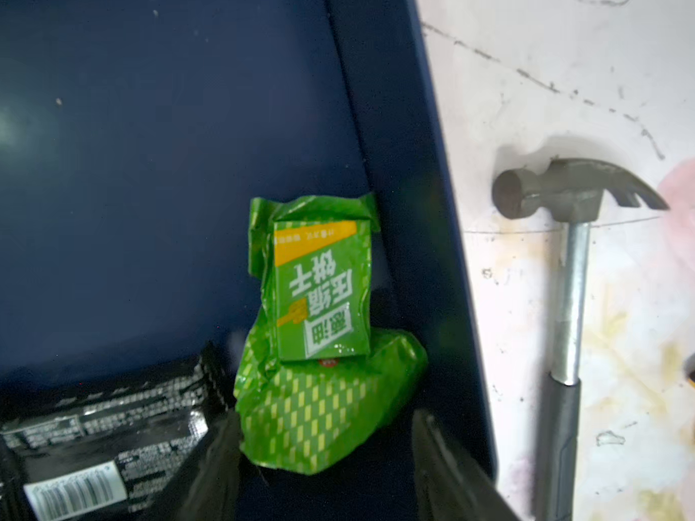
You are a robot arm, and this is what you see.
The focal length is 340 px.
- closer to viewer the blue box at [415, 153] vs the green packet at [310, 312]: the blue box
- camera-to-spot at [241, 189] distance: 0.111 m
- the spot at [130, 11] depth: 0.092 m
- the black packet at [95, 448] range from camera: 0.102 m
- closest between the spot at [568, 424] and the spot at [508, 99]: the spot at [508, 99]
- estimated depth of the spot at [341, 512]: 0.105 m
